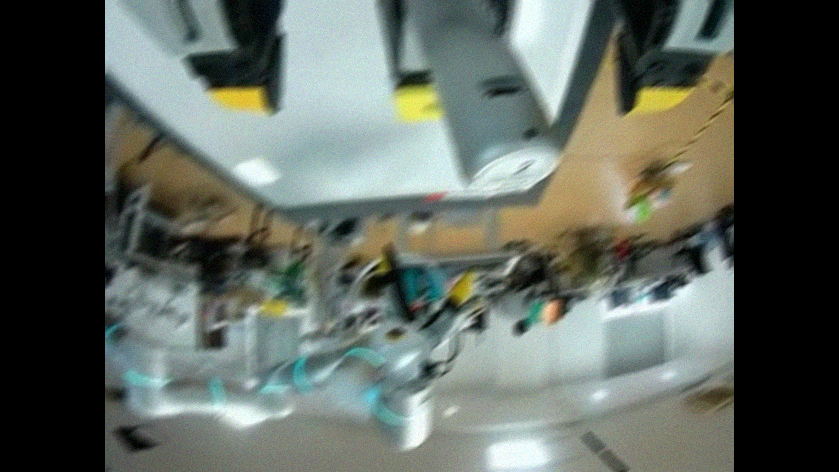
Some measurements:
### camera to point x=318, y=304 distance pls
It's roughly 2.17 m from the lens.

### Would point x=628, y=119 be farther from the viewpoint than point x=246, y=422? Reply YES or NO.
NO

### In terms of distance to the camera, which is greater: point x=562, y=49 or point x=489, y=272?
I'd go with point x=489, y=272.

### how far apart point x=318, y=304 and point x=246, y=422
Somewhere around 2.67 m.

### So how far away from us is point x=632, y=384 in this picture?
Maybe 3.33 m.

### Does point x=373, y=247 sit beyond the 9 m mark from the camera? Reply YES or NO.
NO

